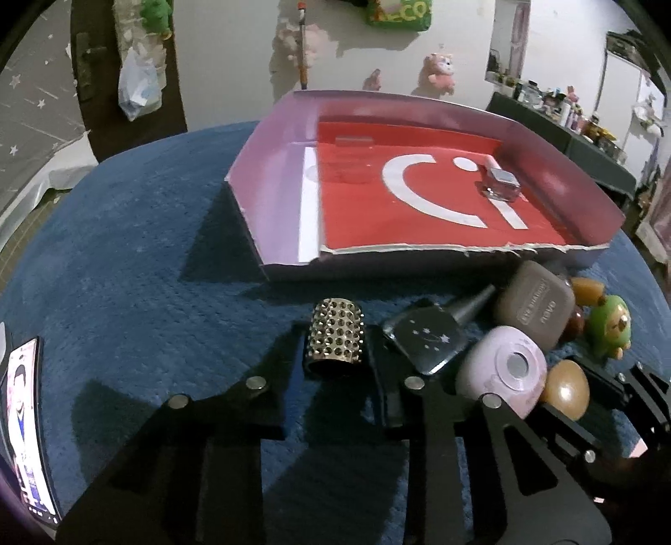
> Camera distance of the spot at pixel (409, 217)?
A: 443 millimeters
B: 293 millimeters
C: 194 millimeters
D: 128 millimeters
C
> what depth is the spot at pixel (338, 343) at
A: 105 millimeters
B: 53 millimeters
A
> How far is it from the spot at pixel (487, 238) over to the spot at pixel (319, 269)?
A: 254 millimeters
B: 803 millimeters
C: 143 millimeters
D: 451 millimeters
C
> The spot at pixel (319, 269) and the spot at pixel (146, 229): which of them is farther from the lens?
A: the spot at pixel (146, 229)
B: the spot at pixel (319, 269)
A
> From where the camera stands, is the spot at pixel (543, 193) or the spot at pixel (487, 238) closer?
A: the spot at pixel (543, 193)
B: the spot at pixel (487, 238)
B
